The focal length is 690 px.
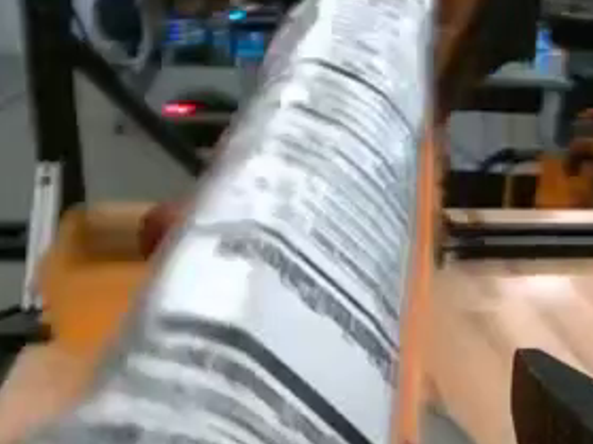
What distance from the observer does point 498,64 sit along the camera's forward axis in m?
0.342

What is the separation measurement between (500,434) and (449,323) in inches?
6.67

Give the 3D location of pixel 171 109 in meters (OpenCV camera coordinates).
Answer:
(-0.208, -0.190, 1.207)

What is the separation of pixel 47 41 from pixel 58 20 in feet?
0.074

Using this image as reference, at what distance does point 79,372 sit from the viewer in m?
0.549

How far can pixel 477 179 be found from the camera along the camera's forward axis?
5.409 ft

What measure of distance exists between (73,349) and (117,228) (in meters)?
0.164

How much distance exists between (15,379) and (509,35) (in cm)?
43.6

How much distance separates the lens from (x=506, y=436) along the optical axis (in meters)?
0.477

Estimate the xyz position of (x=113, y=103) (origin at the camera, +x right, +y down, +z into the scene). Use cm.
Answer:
(-17.9, -11.7, 71.0)

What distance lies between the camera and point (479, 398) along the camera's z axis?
52.4 centimetres

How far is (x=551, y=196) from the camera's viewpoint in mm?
2905

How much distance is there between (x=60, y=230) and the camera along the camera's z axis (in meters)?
0.646

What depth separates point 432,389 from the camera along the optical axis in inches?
21.08

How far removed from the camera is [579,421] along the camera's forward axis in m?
0.079

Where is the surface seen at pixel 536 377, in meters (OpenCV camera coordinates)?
(0.034, 0.022, 0.094)
